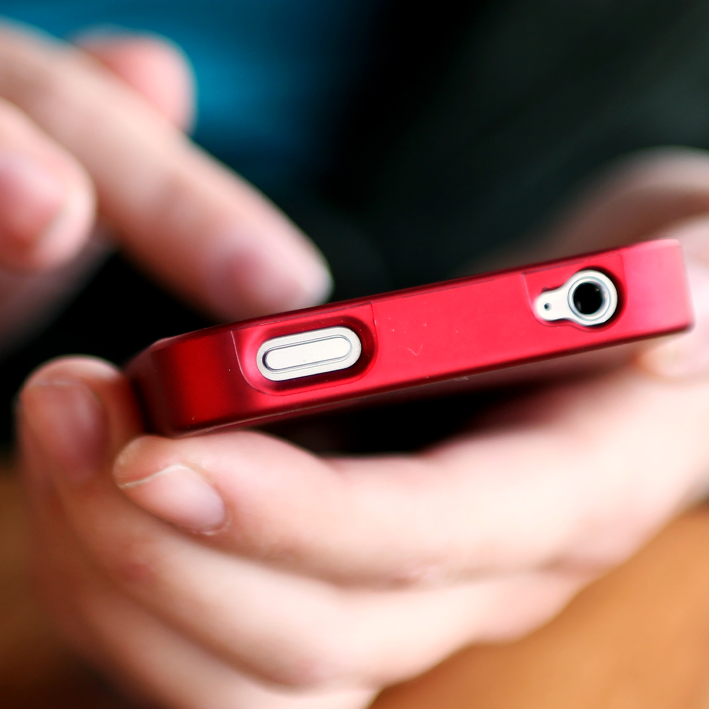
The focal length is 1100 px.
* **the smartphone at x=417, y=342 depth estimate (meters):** 0.12
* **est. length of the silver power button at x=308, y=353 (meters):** 0.01
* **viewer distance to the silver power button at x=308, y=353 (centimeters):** 12
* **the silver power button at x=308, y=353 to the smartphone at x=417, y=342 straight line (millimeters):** 12
